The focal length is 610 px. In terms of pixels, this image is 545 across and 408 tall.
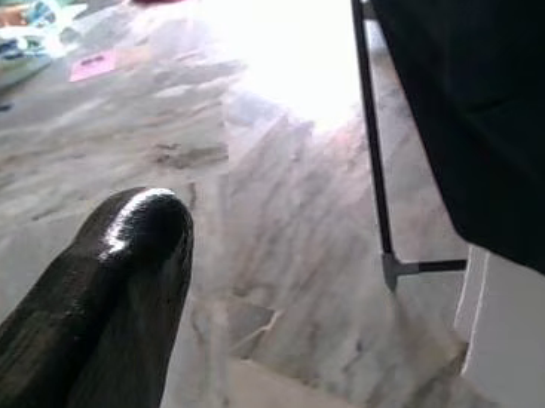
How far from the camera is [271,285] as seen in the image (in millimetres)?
1067

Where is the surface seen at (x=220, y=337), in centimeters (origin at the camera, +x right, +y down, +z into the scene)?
(-8.2, 22.1, 102.1)

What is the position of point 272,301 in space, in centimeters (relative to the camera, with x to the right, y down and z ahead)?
(0.3, 16.8, 104.3)

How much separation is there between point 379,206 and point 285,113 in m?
0.55

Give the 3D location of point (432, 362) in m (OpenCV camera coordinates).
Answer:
(0.240, 0.238, 0.883)

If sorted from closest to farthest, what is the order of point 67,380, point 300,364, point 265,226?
point 67,380
point 300,364
point 265,226

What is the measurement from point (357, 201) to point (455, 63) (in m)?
0.88

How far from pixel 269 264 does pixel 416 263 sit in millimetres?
268

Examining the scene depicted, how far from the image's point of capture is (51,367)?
0.06 m

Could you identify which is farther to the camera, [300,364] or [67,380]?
[300,364]

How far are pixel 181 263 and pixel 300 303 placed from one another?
94.3cm

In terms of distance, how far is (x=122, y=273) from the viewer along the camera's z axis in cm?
7.5

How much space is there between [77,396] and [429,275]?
96.9 centimetres

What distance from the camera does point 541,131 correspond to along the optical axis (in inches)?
10.34

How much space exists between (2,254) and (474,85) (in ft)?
4.08

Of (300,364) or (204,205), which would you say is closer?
(300,364)

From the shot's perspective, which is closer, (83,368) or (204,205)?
(83,368)

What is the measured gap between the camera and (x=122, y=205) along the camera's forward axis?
89mm

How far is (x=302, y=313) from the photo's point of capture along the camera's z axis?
100.9 cm

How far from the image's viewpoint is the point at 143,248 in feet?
0.27

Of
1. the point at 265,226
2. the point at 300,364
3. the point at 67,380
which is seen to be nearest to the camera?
the point at 67,380

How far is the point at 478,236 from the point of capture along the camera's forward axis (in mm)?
425

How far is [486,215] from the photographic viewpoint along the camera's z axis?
40.5 cm
